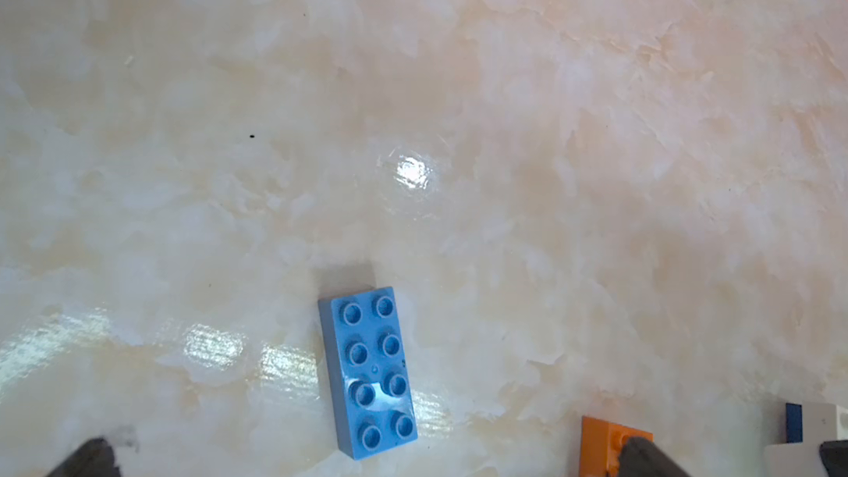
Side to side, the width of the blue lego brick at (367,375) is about 3cm.
